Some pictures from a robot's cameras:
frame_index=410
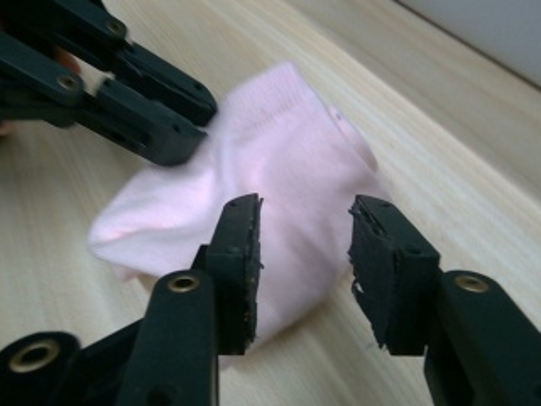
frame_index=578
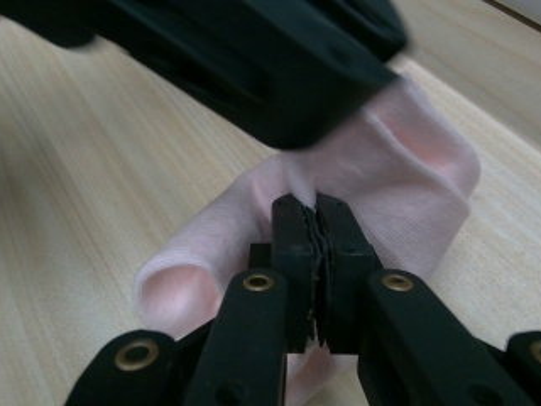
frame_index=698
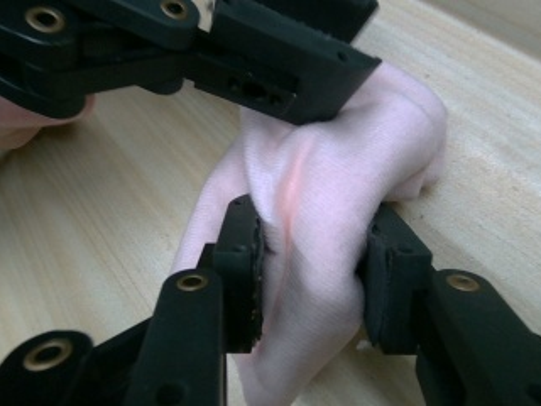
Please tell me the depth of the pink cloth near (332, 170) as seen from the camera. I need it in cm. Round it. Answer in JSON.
{"result_cm": 8}
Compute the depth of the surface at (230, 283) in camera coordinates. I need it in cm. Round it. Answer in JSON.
{"result_cm": 7}
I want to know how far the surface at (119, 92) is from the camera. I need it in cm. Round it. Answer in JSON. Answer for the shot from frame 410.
{"result_cm": 12}
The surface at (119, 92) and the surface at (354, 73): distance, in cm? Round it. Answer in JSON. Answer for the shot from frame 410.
{"result_cm": 11}
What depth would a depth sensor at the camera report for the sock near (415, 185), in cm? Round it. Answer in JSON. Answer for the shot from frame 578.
{"result_cm": 9}
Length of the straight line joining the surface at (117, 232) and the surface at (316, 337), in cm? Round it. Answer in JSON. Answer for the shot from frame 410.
{"result_cm": 7}
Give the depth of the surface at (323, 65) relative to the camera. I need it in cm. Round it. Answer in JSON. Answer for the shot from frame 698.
{"result_cm": 7}
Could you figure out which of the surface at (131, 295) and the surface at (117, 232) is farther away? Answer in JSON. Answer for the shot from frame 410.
{"result": "surface at (131, 295)"}
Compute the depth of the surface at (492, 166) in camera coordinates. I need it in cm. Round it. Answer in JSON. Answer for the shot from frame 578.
{"result_cm": 13}
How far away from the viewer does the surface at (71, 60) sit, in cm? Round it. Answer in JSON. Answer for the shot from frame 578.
{"result_cm": 18}
